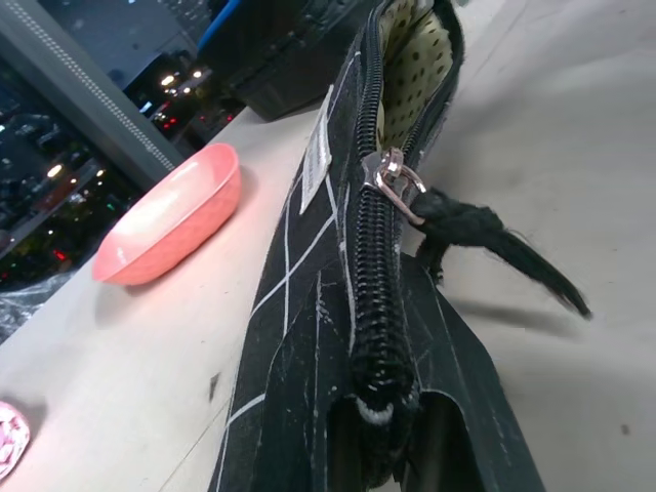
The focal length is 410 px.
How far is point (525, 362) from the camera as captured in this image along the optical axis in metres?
0.11

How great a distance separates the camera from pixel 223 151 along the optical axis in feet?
1.22

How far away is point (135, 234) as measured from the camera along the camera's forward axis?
378 millimetres

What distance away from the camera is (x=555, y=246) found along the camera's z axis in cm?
12.7

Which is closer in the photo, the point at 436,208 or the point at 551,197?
the point at 436,208

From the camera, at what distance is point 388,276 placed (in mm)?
69

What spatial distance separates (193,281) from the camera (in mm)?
284

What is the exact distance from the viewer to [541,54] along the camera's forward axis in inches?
8.51

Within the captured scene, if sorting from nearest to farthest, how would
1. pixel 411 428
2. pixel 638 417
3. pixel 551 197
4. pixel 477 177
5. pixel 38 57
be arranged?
1. pixel 411 428
2. pixel 638 417
3. pixel 551 197
4. pixel 477 177
5. pixel 38 57

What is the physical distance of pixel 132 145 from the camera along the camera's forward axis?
0.69 metres

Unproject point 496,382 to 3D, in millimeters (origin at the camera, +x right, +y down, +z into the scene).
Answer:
(26, 21, 62)

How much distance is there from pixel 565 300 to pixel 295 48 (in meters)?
0.31

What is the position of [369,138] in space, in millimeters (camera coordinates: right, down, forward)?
(10, -26, 98)

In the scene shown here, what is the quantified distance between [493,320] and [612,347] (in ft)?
0.10

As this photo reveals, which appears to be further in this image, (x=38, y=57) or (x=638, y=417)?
(x=38, y=57)

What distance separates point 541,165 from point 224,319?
0.17 metres

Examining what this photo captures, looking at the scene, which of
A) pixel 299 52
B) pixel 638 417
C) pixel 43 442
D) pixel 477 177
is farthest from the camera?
pixel 299 52

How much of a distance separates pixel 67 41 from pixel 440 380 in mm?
704

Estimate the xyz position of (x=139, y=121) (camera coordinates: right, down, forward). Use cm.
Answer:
(-31.5, -21.2, 67.8)

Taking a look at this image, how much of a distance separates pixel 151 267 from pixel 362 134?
0.26m

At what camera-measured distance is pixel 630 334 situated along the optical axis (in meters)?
0.10

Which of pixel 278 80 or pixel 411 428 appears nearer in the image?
pixel 411 428
